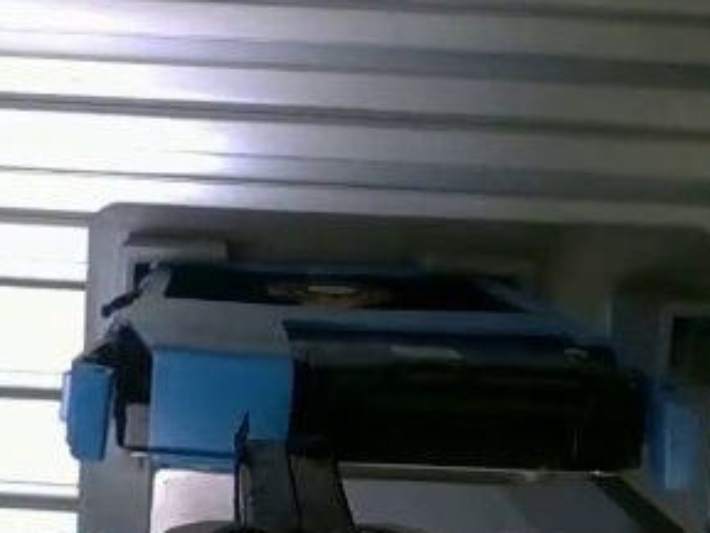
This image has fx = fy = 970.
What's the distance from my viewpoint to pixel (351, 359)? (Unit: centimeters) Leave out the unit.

19.0

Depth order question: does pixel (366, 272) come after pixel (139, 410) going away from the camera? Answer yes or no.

Yes.

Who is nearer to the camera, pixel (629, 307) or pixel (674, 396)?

pixel (674, 396)

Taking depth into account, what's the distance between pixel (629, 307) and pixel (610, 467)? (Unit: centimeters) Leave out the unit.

14.5

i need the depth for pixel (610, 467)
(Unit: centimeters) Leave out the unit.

19.5

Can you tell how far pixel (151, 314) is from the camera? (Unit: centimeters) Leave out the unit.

20.1

